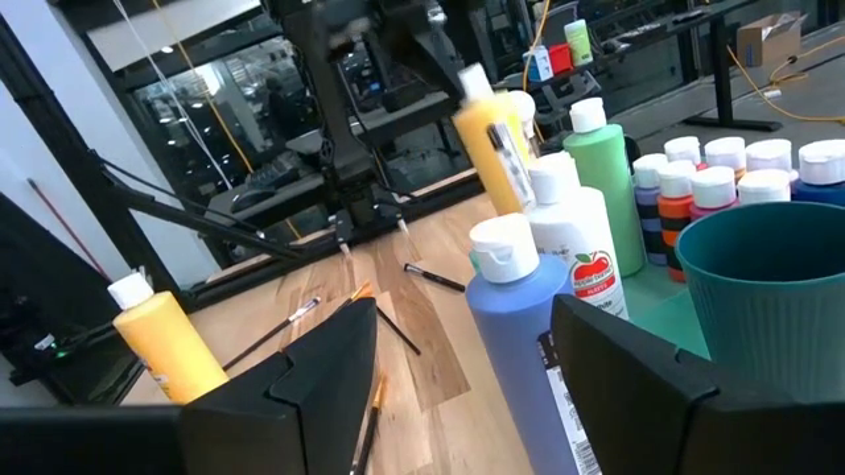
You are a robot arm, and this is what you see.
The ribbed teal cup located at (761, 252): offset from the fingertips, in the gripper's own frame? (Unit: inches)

right by 7.2 / down by 1.5 / forward by 5.3

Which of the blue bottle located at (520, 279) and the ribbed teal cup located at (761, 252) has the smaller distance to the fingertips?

blue bottle

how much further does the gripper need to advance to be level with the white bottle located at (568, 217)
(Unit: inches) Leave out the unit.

5.3

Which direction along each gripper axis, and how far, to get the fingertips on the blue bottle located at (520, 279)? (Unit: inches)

right by 1.2 / down by 1.1 / forward by 3.1

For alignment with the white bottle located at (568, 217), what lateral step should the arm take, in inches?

right by 2.6

